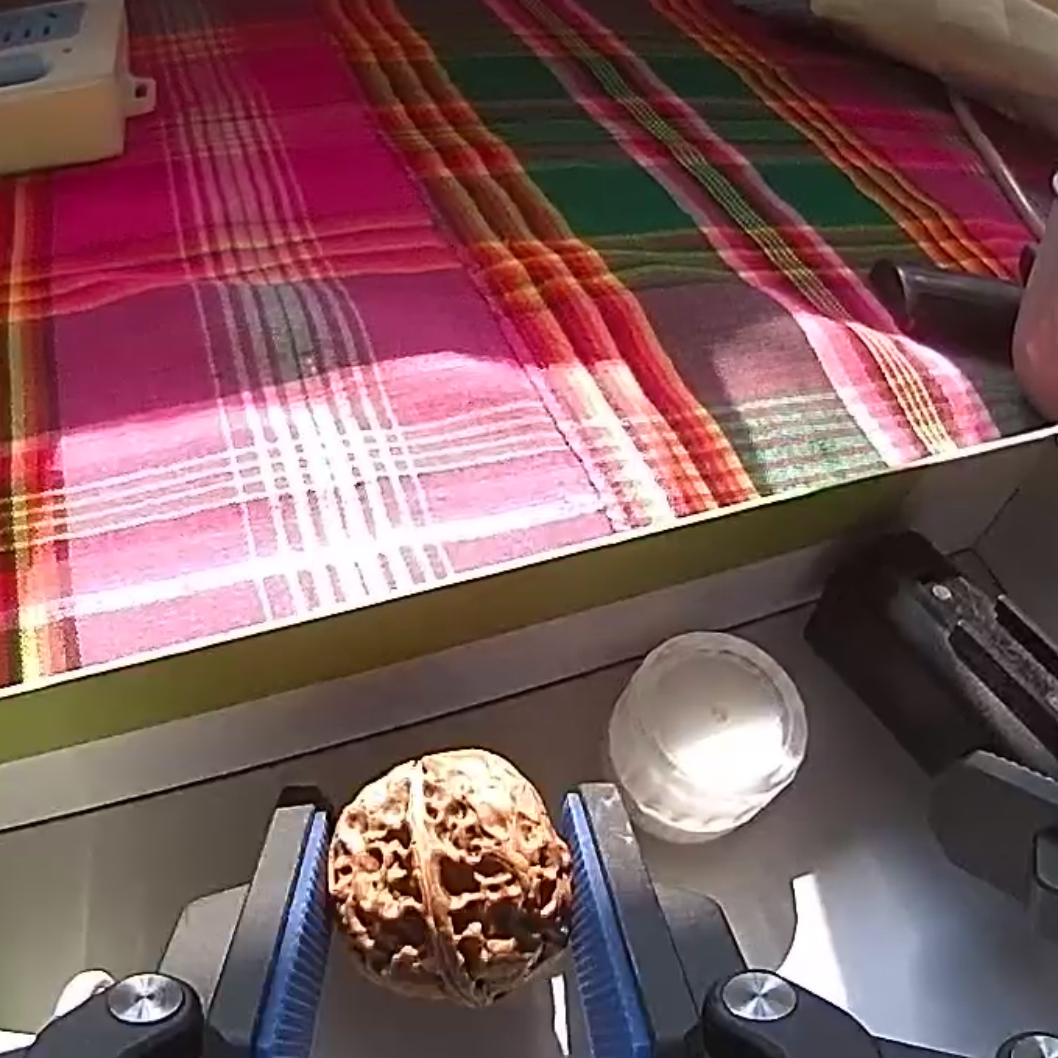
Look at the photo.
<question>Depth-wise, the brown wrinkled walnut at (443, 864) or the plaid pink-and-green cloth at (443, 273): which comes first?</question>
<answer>The brown wrinkled walnut</answer>
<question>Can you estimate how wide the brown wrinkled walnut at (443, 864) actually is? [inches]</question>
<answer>1.1 inches</answer>
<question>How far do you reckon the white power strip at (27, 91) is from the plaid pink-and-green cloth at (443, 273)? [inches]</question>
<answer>4.9 inches</answer>
